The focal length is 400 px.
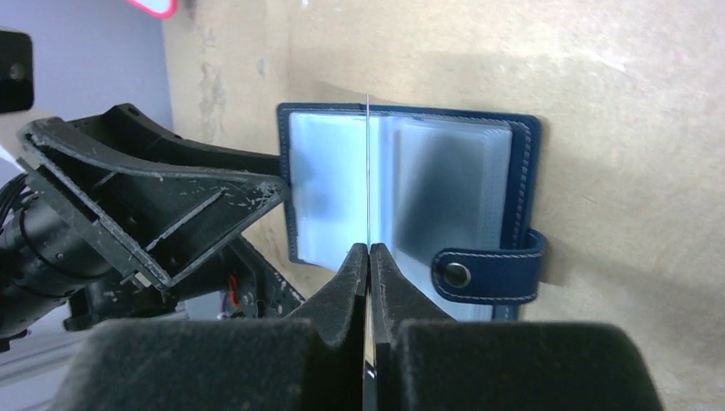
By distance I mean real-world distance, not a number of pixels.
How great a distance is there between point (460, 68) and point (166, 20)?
51.2 cm

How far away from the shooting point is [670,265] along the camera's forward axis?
11.5 cm

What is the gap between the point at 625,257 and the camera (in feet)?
0.412

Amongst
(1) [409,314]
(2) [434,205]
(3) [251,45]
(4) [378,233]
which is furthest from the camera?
(3) [251,45]

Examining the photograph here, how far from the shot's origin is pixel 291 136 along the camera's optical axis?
0.761ft

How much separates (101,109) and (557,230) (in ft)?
2.123

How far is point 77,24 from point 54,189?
47.0 centimetres

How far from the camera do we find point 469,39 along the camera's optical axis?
16.0 cm

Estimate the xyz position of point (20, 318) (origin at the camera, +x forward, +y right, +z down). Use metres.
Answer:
(0.241, -0.207, 0.069)

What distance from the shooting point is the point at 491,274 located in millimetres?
139

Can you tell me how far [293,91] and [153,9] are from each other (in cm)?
25.6

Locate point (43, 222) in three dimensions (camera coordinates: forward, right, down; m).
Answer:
(0.220, -0.176, 0.009)

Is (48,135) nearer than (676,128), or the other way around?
(676,128)

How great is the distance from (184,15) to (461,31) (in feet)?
1.371

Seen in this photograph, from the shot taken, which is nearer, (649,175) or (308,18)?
(649,175)

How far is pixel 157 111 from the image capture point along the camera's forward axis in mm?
624

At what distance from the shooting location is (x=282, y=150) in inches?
9.37

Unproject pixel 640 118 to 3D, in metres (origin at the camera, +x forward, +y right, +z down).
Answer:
(0.116, 0.084, -0.026)

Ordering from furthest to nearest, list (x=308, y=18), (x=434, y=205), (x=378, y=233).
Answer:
1. (x=308, y=18)
2. (x=378, y=233)
3. (x=434, y=205)

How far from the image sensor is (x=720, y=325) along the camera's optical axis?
0.108 m

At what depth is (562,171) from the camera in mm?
138

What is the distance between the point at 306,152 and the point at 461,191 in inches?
3.98
